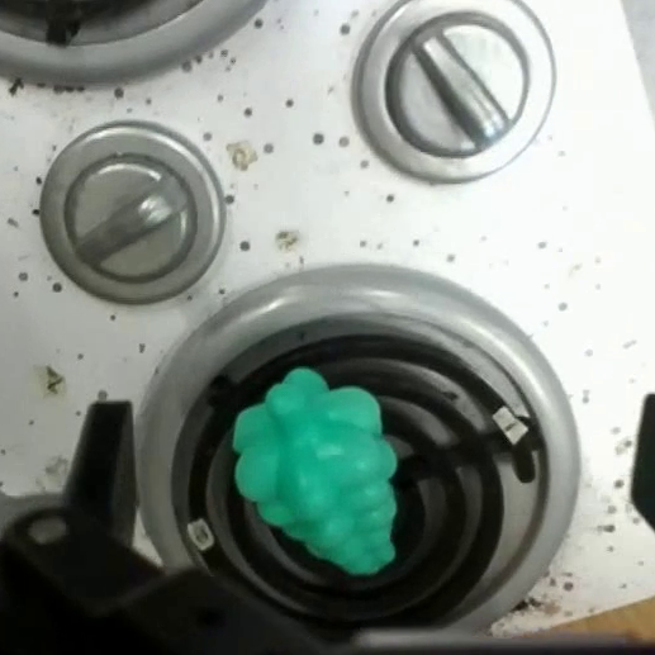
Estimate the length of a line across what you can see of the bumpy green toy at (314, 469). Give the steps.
True span: about 4.6 cm
Edges: (312, 553), (317, 373)
Span in pixels = sqrt((317 - 312)^2 + (553 - 373)^2) = 180 px
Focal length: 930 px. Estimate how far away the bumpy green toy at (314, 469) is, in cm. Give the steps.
Depth = focal length * true span / span in pixels = 930 * 4.6 / 180 = 23.8 cm
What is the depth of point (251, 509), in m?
0.276
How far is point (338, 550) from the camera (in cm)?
24.1
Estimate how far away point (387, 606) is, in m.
0.282
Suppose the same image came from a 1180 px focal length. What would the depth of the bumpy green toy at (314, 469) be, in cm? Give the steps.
Depth = focal length * true span / span in pixels = 1180 * 4.6 / 180 = 30.2 cm
